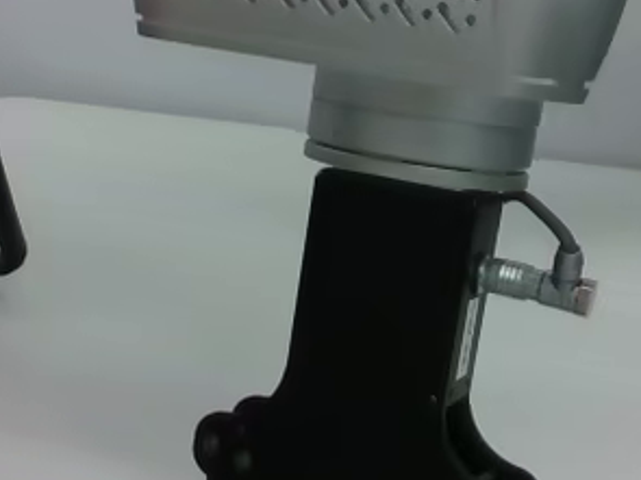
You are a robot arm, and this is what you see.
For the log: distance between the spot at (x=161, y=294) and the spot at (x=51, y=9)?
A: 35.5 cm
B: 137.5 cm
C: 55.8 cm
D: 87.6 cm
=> A: 35.5 cm
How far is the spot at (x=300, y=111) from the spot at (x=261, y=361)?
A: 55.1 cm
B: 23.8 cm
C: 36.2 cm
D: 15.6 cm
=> C: 36.2 cm
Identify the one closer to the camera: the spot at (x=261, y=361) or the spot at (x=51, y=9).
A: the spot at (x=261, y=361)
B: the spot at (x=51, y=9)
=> A: the spot at (x=261, y=361)
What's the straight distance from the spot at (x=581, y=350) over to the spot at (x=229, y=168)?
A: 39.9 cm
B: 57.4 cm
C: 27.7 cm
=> C: 27.7 cm
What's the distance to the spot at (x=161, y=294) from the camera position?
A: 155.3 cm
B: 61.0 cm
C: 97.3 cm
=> B: 61.0 cm
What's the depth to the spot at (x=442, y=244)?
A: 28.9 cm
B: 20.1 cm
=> A: 28.9 cm
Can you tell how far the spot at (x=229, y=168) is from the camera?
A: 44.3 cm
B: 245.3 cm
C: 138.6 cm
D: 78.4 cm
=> D: 78.4 cm
